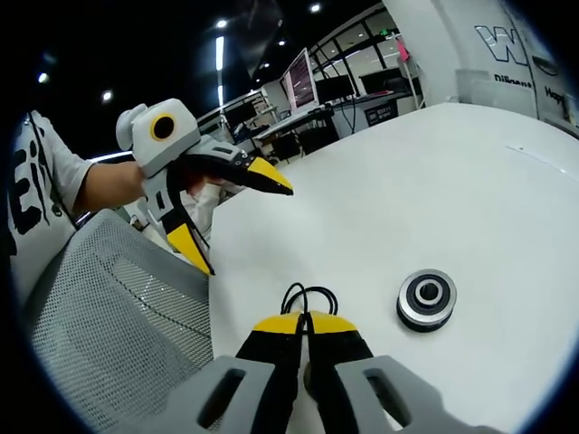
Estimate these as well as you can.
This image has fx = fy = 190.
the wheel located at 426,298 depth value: 10 cm
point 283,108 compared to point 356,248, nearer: Point 356,248
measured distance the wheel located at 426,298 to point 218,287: 22 cm
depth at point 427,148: 29 cm
